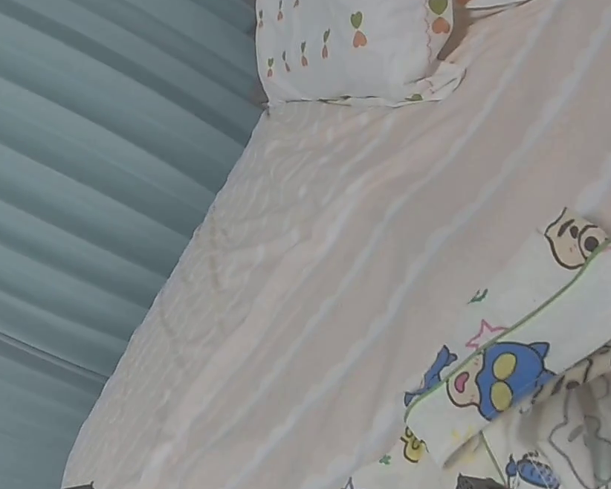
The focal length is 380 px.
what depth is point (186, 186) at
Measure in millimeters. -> 1383
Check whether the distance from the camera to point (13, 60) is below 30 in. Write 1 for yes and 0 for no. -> 0
